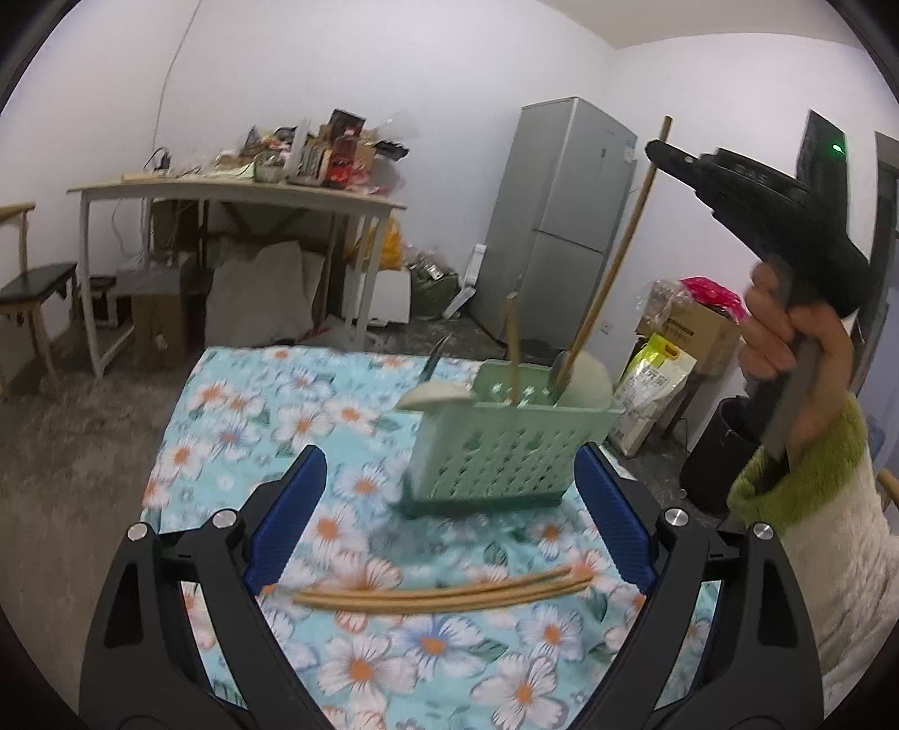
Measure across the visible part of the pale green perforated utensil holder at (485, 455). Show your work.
Real size ≈ 16.6 cm
Edges: (465, 514), (548, 368)
Apparent size = √((548 − 465)² + (514 − 368)²) = 168 px
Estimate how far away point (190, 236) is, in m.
1.411
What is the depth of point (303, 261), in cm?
143.4
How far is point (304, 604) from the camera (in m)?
0.181
